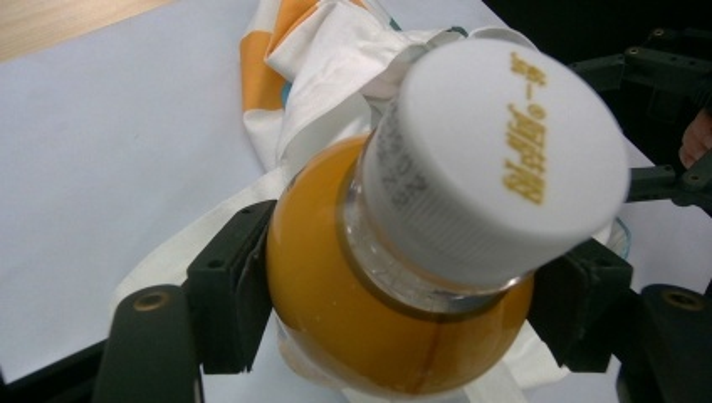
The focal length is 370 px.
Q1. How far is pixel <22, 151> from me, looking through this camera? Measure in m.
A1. About 0.232 m.

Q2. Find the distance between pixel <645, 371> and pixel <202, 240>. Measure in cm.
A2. About 18.2 cm.

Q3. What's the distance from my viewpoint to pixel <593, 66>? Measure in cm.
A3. About 26.7 cm.

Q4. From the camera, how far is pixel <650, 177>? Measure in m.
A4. About 0.222 m.

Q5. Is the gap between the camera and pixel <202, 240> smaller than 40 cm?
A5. Yes.

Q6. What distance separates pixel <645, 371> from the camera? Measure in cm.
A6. About 6.2 cm.

